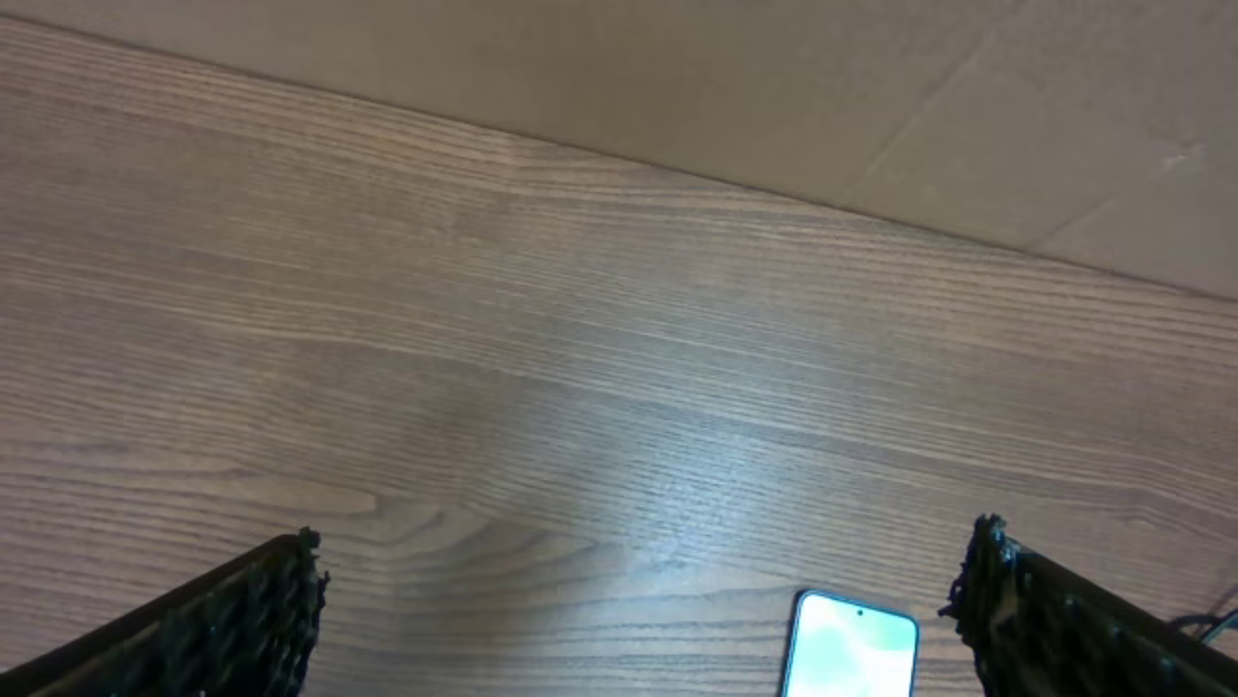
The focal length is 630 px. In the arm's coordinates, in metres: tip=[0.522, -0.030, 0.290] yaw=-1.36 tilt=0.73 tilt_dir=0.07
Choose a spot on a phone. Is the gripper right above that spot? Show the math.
Phone: pixel (854, 639)
Going straight down, the gripper lands at: (557, 531)
Gap right in the picture ≈ 0.177 m
Gap up in the picture ≈ -0.061 m
Picture right, in the arm's axes = (cos(yaw), sin(yaw)) = (cos(-1.36), sin(-1.36)) = (0.209, -0.978)
Picture up, in the arm's axes = (-sin(yaw), cos(yaw)) = (0.978, 0.209)
Move = gap right × picture right + gap up × picture up = 0.177 × (0.209, -0.978) + (-0.061) × (0.978, 0.209) = (-0.023, -0.186) m
New position = tip + move = (0.522, -0.030) + (-0.023, -0.186) = (0.499, -0.216) m
Distance to move = √((-0.023)² + (-0.186)²) = 0.187 m
Lined up (within 0.02 m)? 0.187 ≥ 0.02, so no
